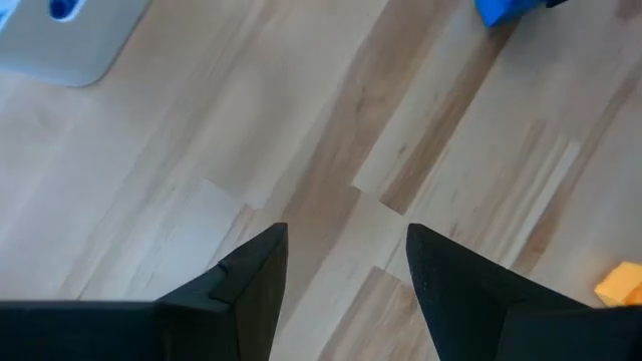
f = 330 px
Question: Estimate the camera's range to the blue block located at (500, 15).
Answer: The blue block located at (500, 15) sits about 210mm away.

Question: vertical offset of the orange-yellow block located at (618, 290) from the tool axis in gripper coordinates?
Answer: For the arm to point straight at the orange-yellow block located at (618, 290), its up/down shift in gripper coordinates is 89mm down.

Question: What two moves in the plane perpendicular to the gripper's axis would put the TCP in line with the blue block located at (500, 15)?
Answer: The alignment correction needed for the blue block located at (500, 15) in the tool frame is 105mm to the right and 87mm up.

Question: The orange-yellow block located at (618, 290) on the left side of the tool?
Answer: no

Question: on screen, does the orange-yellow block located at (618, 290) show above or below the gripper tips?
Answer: The orange-yellow block located at (618, 290) appears below the gripper tips in the image.

